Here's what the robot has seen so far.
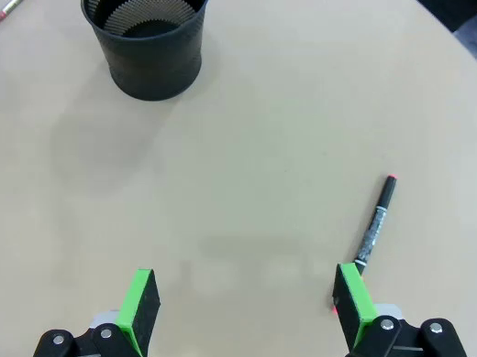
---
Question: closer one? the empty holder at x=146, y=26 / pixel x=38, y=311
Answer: Pixel x=38, y=311

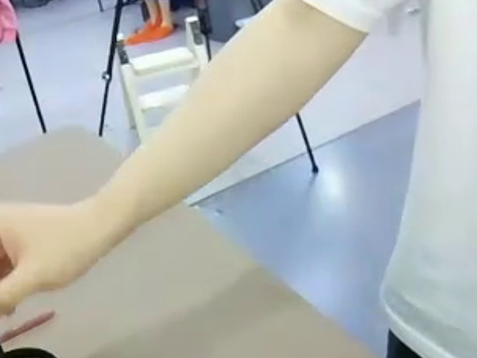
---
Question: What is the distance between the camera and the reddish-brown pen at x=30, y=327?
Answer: 57.4 centimeters

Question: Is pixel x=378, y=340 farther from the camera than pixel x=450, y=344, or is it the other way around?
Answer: Pixel x=378, y=340

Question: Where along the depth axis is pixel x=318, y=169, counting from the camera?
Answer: 257.3 centimeters

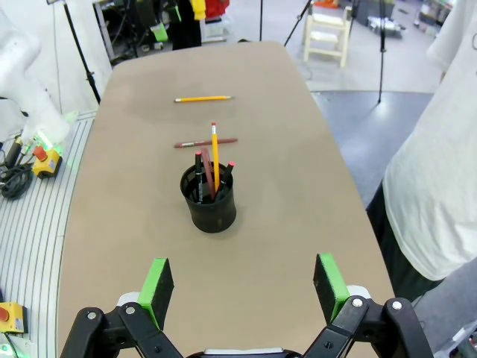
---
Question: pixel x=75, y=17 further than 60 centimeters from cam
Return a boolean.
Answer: True

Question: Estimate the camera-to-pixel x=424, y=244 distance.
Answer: 48.0 centimeters

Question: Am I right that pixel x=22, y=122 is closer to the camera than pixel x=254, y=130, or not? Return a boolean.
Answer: False

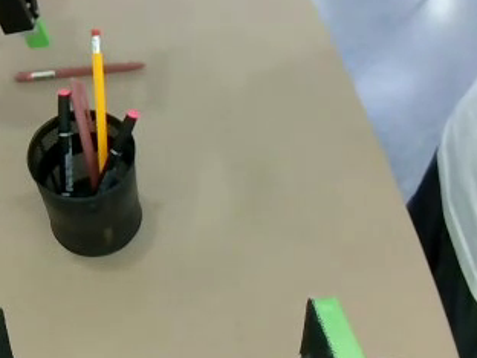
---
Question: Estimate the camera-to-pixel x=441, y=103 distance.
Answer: 188.9 centimeters

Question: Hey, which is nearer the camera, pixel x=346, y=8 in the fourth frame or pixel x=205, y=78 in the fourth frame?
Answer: Pixel x=205, y=78 in the fourth frame

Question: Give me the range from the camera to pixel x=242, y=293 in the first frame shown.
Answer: 25.8 centimeters

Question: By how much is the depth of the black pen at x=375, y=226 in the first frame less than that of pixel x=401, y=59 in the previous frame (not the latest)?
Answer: 230.6 centimeters

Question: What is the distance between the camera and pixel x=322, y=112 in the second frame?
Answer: 307.3 centimeters

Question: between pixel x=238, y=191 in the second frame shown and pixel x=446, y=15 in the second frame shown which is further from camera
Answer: Pixel x=238, y=191 in the second frame shown

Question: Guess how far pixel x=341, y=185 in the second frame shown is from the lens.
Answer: 244.2 centimeters

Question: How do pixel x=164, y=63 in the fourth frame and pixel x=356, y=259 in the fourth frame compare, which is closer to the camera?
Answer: Pixel x=356, y=259 in the fourth frame

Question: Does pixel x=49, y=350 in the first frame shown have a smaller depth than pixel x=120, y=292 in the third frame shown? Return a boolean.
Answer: True

